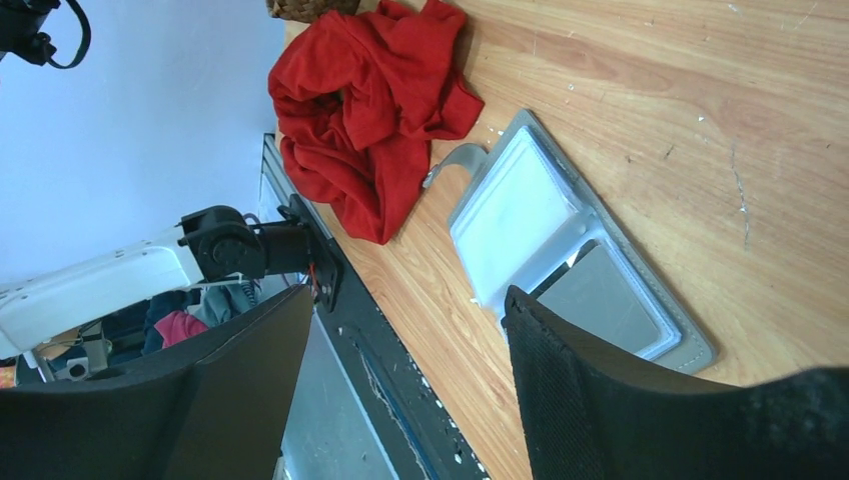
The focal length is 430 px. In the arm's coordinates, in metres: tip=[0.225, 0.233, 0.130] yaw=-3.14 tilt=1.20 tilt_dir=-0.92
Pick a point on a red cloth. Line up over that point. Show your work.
Red cloth: pixel (381, 109)
Spot straight below the gripper: (592, 275)
Error right in the picture ~ -0.176 m
Error up in the picture ~ 0.115 m
Picture right, in the arm's axes = (cos(yaw), sin(yaw)) = (cos(-3.14), sin(-3.14)) = (-1.000, -0.002)
Picture up, in the arm's axes = (-sin(yaw), cos(yaw)) = (0.002, -1.000)
Move = error right * picture right + error up * picture up = -0.176 * (-1.000, -0.002) + 0.115 * (0.002, -1.000) = (0.176, -0.115) m
Target = tip + move = (0.225, 0.233) + (0.176, -0.115) = (0.401, 0.118) m
Length of the move = sqrt(0.176**2 + (-0.115)**2) = 0.210 m
Lined up to begin with (within 0.02 m)? 0.210 >= 0.02, so no
